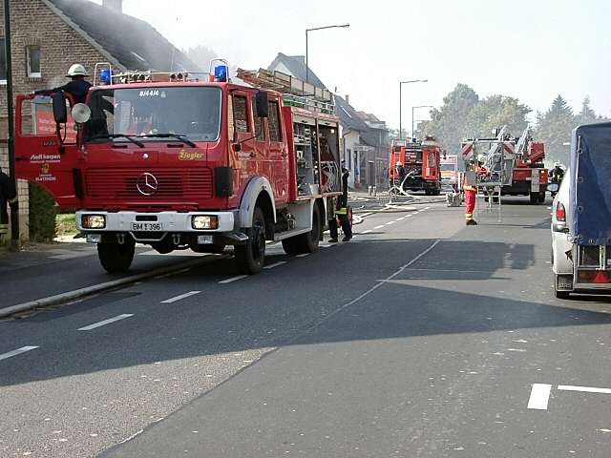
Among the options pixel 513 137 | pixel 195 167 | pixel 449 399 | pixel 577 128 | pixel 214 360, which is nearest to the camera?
pixel 449 399

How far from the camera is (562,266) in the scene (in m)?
10.1

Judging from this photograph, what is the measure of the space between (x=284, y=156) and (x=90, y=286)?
418cm

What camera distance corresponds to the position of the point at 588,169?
32.0 ft

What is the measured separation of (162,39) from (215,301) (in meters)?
33.8

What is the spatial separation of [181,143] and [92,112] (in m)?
1.47

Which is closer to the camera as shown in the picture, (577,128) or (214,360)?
(214,360)

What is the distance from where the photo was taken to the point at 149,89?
12305mm

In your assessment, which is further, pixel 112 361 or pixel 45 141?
pixel 45 141

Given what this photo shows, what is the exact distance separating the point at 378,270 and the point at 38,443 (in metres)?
8.62

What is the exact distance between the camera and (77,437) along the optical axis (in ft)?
16.9

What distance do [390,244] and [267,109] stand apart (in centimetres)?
556

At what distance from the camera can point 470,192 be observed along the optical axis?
2377cm

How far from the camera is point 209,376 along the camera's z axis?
6.62m

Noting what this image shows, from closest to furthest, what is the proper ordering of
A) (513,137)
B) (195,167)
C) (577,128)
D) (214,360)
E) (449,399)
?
(449,399) → (214,360) → (577,128) → (195,167) → (513,137)

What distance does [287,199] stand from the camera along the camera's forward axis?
14594 millimetres

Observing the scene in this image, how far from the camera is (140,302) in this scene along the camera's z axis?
10.2 m

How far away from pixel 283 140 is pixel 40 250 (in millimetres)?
5297

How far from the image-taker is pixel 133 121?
40.1 feet

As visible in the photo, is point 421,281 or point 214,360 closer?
point 214,360

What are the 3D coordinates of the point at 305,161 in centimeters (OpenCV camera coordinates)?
(-1, -114, 1572)

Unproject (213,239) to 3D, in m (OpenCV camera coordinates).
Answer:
(-1.18, 0.14, 11.87)

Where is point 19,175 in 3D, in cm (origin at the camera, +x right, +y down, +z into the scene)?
(-405, -76, 1319)
